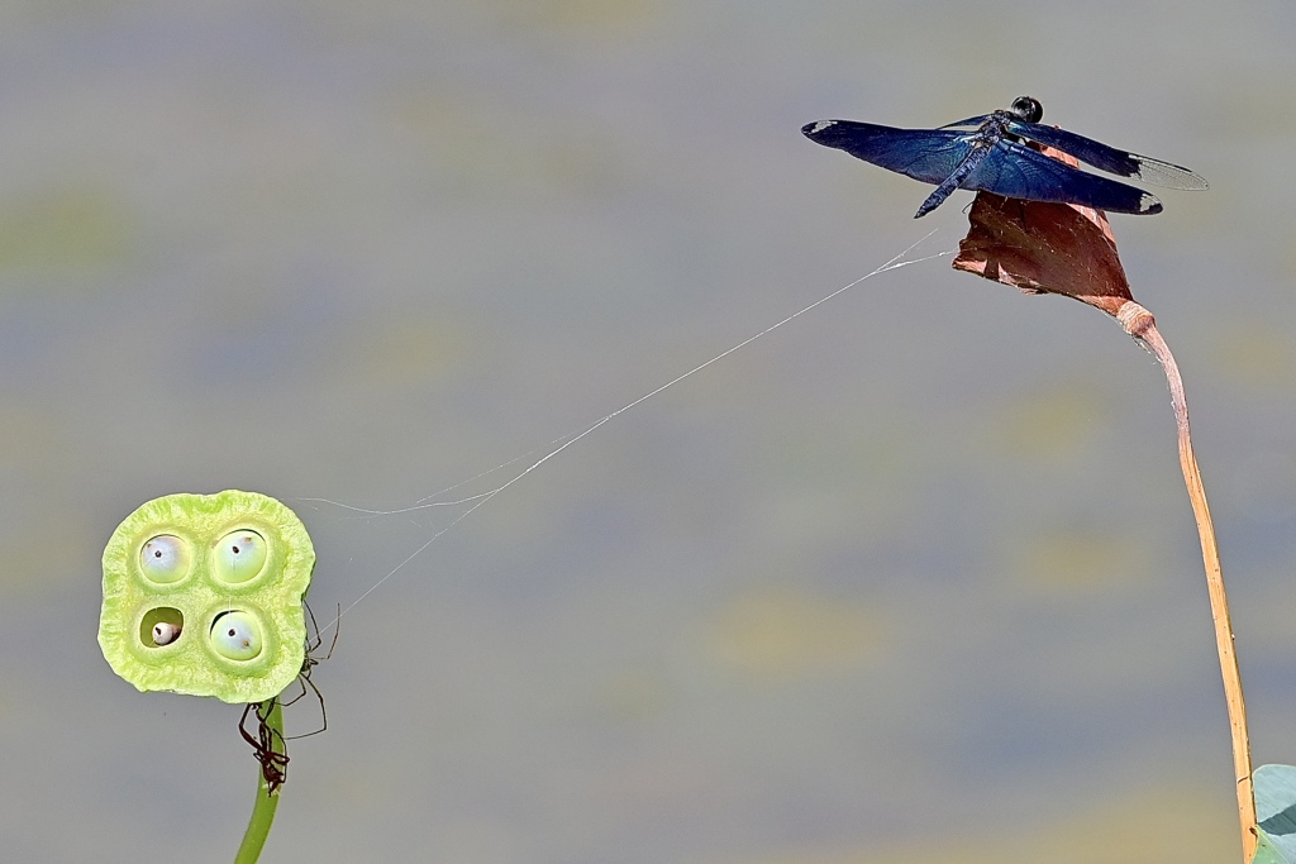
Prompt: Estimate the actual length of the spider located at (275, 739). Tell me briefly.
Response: Around 1.2 inches long.

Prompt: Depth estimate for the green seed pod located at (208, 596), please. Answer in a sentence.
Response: It's 14.3 inches away.

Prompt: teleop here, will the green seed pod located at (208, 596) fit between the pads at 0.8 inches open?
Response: No.

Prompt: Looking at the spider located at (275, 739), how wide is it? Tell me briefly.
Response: Looks like 0.5 inches.

